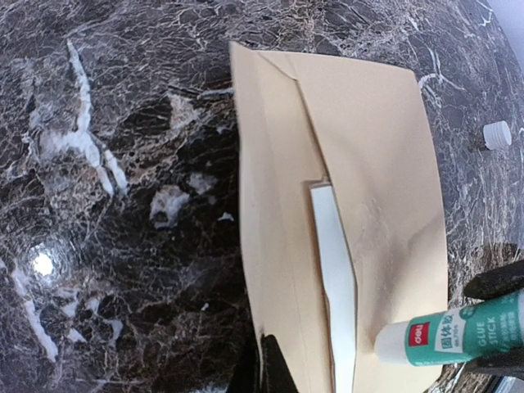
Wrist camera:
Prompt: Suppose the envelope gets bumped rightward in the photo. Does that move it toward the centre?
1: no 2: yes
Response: 1

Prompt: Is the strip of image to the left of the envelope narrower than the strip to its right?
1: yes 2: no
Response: 2

